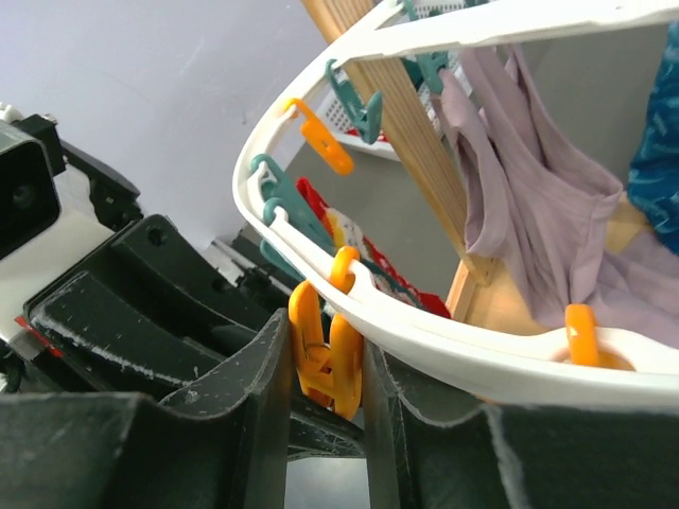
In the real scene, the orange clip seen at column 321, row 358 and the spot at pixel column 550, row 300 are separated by 47.7 centimetres, point to point.
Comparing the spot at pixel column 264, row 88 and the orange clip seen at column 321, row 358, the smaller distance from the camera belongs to the orange clip seen at column 321, row 358.
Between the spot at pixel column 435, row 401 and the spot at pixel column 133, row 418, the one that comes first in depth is the spot at pixel column 133, row 418.
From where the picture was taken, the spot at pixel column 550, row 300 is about 52.0 centimetres away.
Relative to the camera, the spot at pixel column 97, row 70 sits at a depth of 72.8 centimetres.
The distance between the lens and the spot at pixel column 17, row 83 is 67.1 centimetres.
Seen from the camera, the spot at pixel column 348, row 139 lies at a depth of 75.0 centimetres.
